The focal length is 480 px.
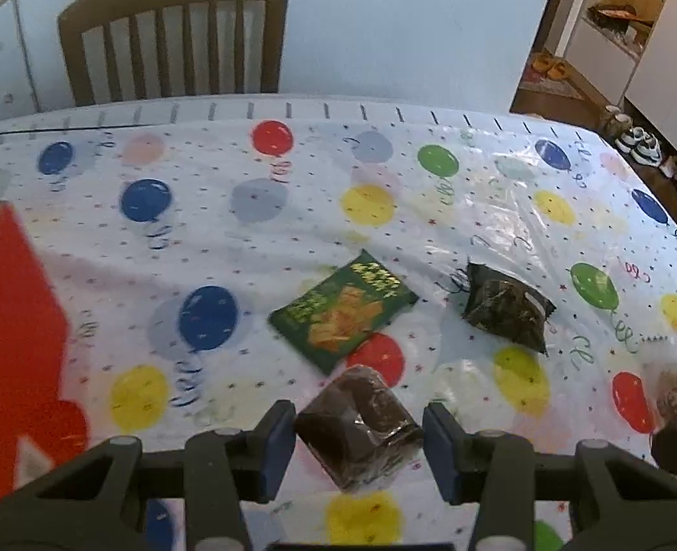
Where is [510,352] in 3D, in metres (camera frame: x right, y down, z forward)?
(0.114, 0.050, 0.300)

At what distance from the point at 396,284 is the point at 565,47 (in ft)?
9.73

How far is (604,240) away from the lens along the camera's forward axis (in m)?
0.39

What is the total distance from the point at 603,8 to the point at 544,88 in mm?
710

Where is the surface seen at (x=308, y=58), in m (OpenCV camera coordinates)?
(-0.076, -0.519, 1.065)

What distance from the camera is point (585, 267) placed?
36.4cm

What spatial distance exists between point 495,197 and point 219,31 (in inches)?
29.24

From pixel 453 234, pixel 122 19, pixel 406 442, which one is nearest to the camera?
pixel 406 442

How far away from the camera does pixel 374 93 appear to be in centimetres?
116.6

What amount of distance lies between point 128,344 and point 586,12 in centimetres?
303.3

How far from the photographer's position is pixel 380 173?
0.41 meters

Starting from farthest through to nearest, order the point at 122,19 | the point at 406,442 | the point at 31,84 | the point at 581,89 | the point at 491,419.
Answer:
the point at 581,89, the point at 31,84, the point at 122,19, the point at 491,419, the point at 406,442

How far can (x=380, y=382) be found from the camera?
15.3 cm

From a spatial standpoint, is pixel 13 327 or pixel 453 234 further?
pixel 453 234

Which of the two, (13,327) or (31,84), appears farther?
(31,84)

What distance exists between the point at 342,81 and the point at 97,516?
46.71 inches

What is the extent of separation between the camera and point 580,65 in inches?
95.39

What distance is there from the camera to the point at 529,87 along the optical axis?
233.3 cm

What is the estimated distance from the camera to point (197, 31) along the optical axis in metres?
0.86

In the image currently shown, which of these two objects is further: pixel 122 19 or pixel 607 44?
pixel 607 44

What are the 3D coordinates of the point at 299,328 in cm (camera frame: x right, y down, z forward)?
(-2.4, 3.2, 29.0)

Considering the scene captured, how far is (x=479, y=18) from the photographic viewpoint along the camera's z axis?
40.42 inches

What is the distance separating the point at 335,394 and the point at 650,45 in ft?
8.48
